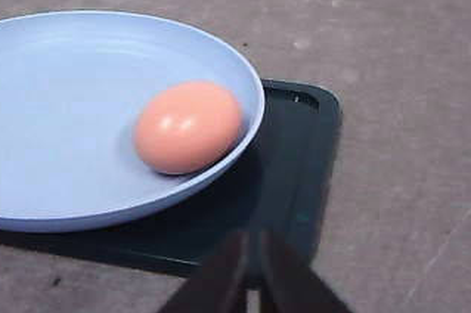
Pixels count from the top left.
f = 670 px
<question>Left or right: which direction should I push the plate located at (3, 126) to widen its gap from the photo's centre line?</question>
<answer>left</answer>
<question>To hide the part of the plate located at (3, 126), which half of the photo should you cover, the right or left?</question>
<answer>left</answer>
